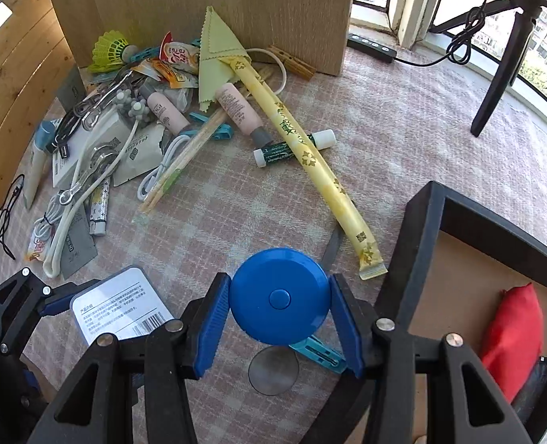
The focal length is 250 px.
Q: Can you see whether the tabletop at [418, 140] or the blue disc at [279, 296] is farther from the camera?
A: tabletop
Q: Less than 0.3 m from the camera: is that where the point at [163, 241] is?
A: yes
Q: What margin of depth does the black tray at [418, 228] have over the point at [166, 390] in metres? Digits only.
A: 0.091
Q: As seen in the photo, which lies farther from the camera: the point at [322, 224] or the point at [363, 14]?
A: point at [363, 14]
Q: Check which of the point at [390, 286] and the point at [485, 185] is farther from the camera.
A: point at [485, 185]
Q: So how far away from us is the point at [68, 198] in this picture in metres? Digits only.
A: 0.189
